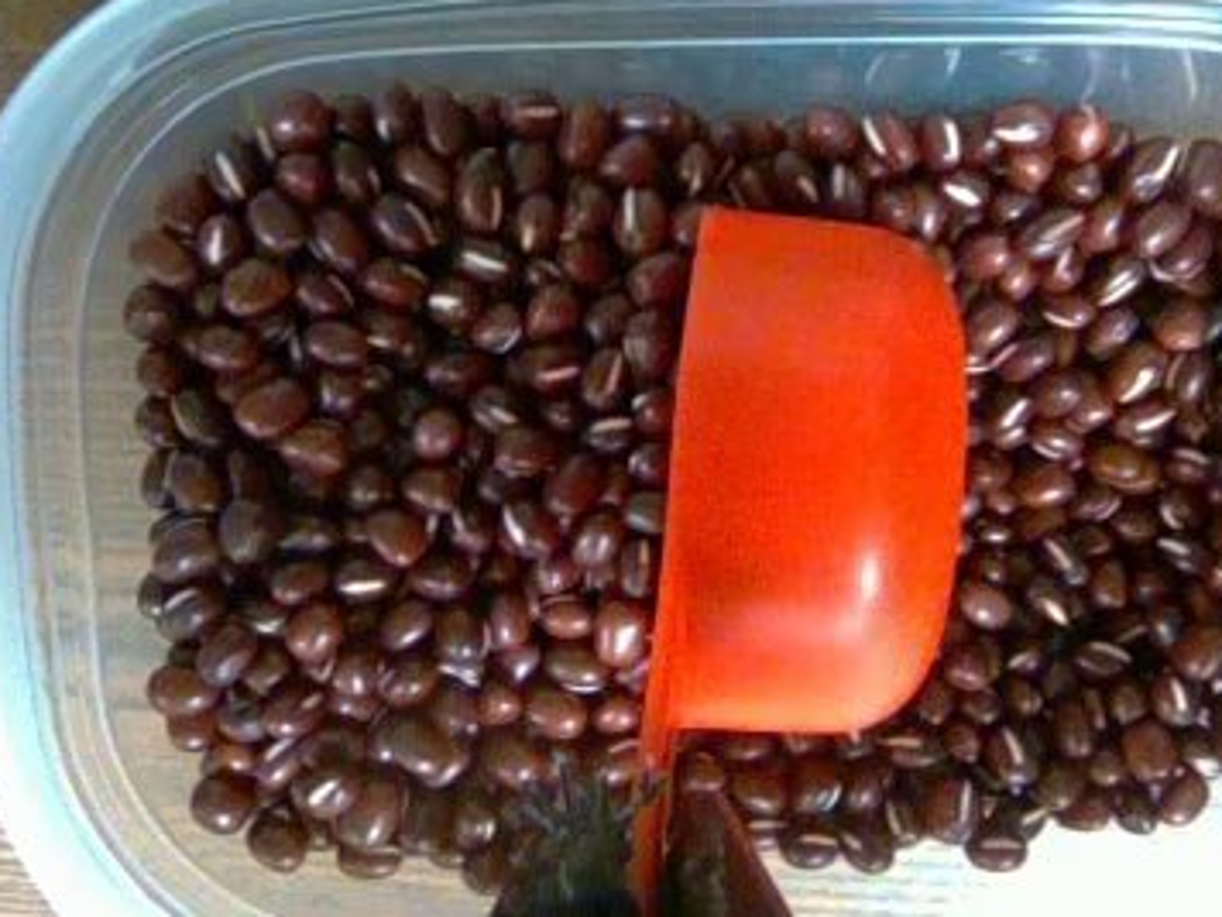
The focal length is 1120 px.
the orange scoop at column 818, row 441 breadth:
2.9 cm
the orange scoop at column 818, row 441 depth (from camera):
10.6 cm
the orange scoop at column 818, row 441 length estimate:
5.2 cm
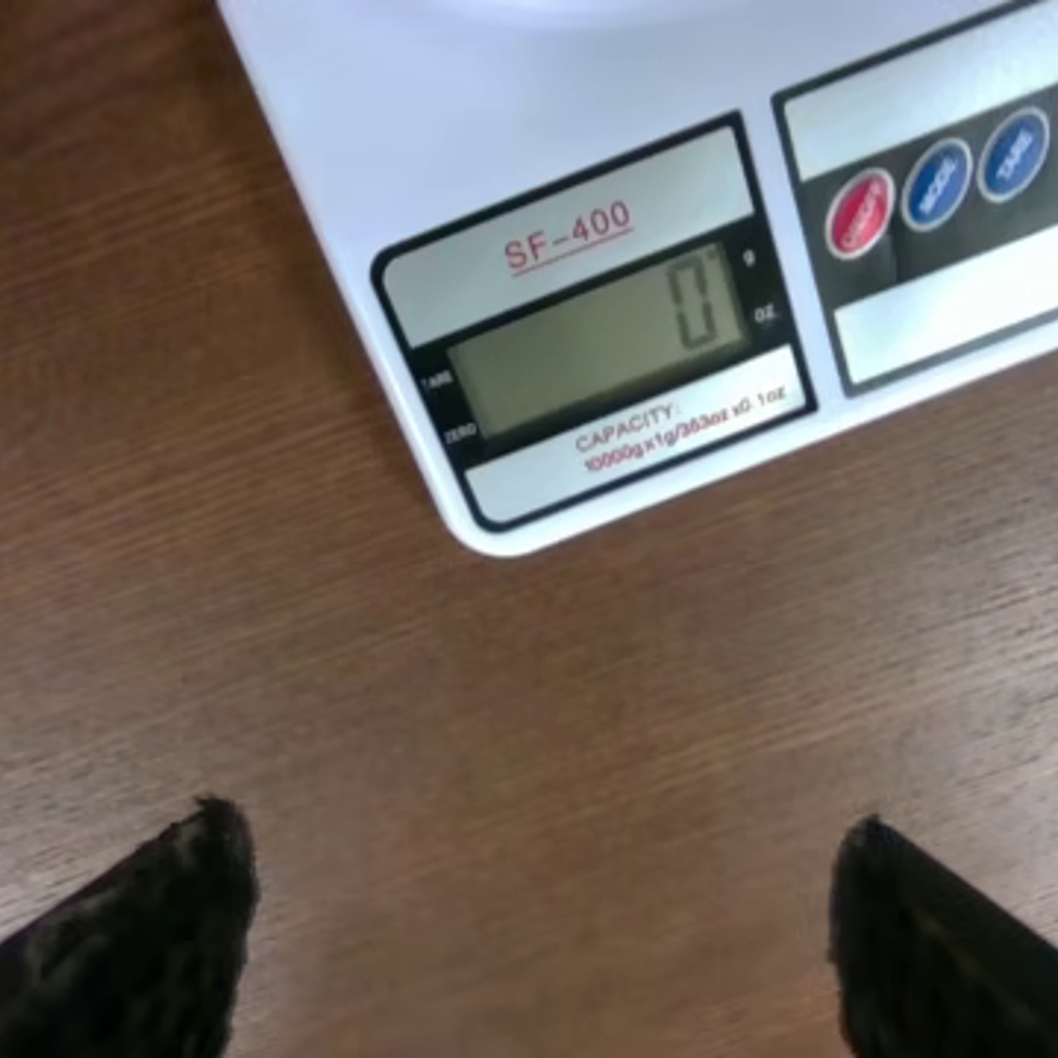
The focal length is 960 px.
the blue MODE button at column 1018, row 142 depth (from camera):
16.5 cm
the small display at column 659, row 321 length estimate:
5.1 cm
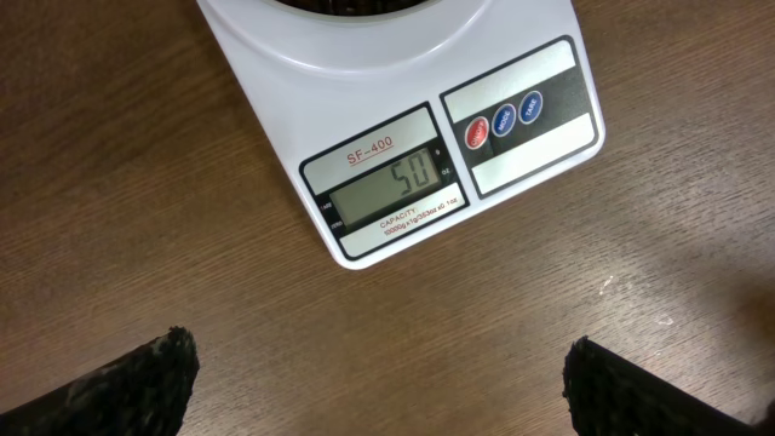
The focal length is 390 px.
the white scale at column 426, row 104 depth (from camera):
18.1 cm
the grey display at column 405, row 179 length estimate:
5.1 cm
